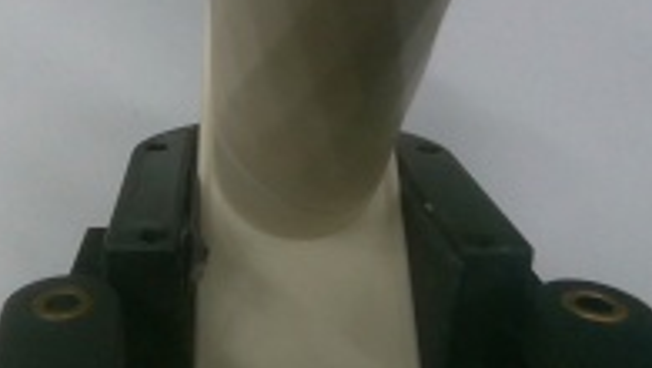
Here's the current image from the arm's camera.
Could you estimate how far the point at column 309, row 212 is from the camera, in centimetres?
I'd say 8.5 cm.
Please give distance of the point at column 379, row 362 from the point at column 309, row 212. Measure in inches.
Estimated: 0.7 in.
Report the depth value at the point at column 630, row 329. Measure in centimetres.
The camera is 7.3 cm from the point at column 630, row 329.
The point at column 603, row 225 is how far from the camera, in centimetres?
I'd say 20.9 cm.
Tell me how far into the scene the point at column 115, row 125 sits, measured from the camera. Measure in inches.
Estimated at 7.7 in.
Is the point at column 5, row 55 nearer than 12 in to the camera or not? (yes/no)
yes
